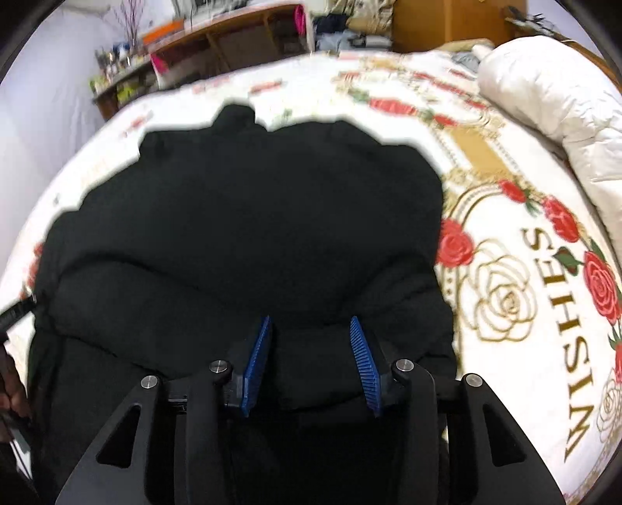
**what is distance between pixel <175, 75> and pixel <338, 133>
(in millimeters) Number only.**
1371

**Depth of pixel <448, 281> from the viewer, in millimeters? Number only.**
171

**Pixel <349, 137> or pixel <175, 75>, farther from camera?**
pixel <175, 75>

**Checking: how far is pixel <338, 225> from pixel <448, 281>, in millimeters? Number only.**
105

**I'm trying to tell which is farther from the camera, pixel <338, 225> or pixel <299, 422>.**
pixel <338, 225>

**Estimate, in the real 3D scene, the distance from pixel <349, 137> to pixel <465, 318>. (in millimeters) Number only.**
188

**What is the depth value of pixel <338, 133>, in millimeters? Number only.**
207

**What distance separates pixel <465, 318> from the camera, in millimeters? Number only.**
152

